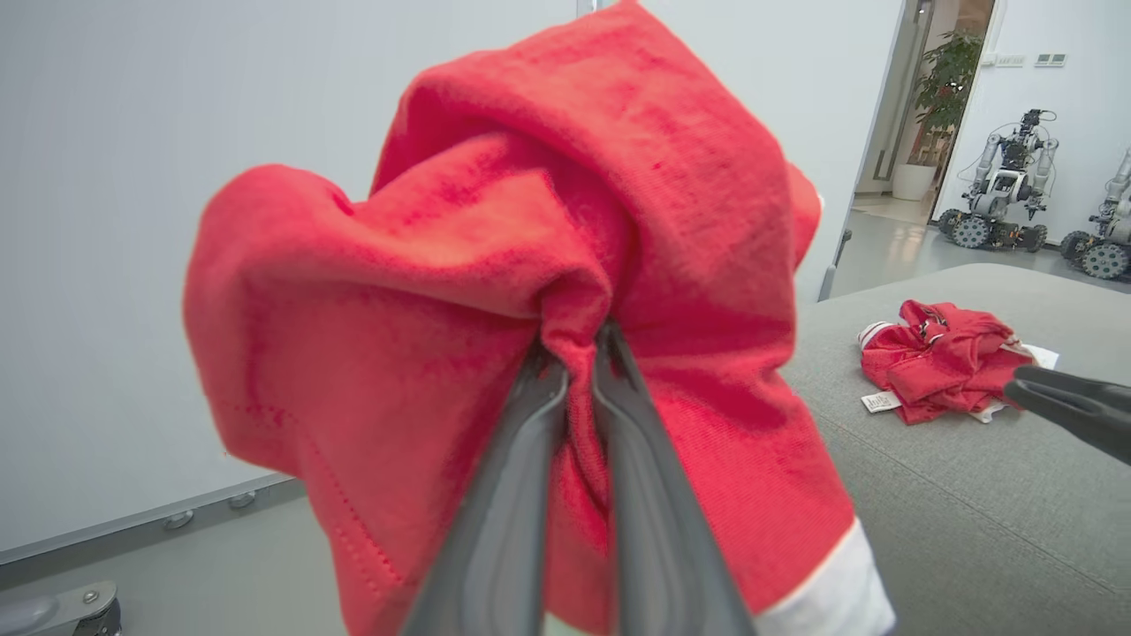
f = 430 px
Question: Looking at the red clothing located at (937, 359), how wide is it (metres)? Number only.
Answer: 0.12

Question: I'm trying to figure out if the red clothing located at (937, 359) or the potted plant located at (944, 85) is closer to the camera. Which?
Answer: red clothing

